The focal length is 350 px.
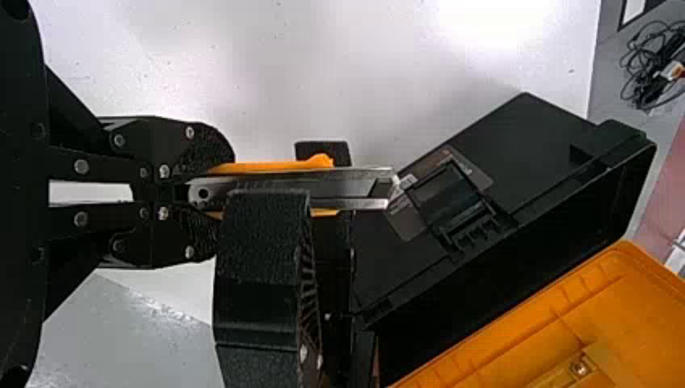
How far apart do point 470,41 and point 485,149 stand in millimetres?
111

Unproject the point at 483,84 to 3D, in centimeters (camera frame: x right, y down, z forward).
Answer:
(15.5, -11.9, 38.4)

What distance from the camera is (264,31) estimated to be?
26.6 cm

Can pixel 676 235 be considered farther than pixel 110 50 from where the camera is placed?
Yes

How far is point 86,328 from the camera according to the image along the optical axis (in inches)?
55.05

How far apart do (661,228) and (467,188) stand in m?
4.337

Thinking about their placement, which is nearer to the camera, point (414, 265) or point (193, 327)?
point (414, 265)

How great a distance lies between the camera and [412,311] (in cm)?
46.2

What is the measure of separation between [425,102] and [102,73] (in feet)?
0.932

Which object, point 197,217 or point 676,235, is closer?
point 197,217

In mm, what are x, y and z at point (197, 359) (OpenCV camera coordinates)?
(-757, 877, 1822)

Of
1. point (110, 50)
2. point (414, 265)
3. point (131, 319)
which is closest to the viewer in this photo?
point (110, 50)

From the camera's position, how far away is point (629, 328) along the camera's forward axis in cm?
40.0

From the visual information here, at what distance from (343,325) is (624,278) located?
41.8cm

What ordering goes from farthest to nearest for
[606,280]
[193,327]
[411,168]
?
[193,327]
[606,280]
[411,168]

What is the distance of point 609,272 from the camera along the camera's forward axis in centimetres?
43.8

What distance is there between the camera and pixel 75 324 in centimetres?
136.4

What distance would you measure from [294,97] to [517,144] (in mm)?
231

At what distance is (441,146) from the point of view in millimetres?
411

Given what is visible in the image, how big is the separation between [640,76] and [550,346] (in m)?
1.999

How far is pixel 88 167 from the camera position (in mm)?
104

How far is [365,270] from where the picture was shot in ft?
1.123

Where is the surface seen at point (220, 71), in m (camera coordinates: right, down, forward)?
(-0.095, -0.094, 0.272)
